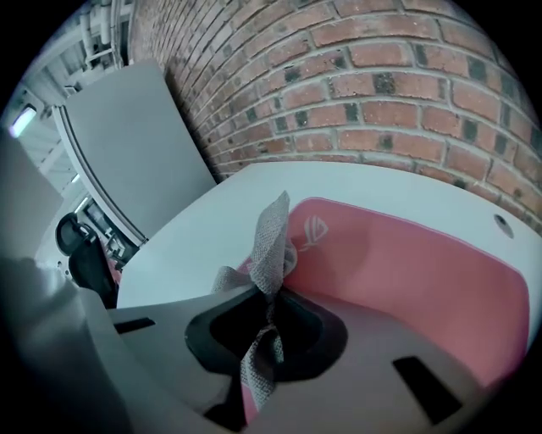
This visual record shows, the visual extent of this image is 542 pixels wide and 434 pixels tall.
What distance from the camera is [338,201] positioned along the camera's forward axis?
178 millimetres

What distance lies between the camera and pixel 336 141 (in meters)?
0.26

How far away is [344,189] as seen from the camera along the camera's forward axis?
195mm

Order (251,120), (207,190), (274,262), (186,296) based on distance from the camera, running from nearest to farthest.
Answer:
1. (274,262)
2. (186,296)
3. (251,120)
4. (207,190)

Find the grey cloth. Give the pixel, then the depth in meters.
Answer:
(273, 234), 0.098 meters

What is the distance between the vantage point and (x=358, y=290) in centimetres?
8.8

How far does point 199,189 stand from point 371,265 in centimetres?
76.6

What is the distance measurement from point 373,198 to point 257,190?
0.744ft

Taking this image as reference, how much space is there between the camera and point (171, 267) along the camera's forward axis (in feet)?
0.62

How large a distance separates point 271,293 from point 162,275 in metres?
0.22

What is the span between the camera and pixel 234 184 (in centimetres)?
37.4

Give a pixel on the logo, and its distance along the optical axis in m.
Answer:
(316, 228), 0.151 m

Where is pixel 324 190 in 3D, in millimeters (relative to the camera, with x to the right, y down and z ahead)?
(93, -54, 209)

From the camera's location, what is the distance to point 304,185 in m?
0.24

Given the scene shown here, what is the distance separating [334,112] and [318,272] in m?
0.32

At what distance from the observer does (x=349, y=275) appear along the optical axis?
0.329 feet

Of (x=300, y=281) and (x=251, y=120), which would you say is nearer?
(x=300, y=281)

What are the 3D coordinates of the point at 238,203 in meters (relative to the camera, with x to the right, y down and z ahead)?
(-0.071, -0.037, 0.270)

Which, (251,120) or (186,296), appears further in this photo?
(251,120)
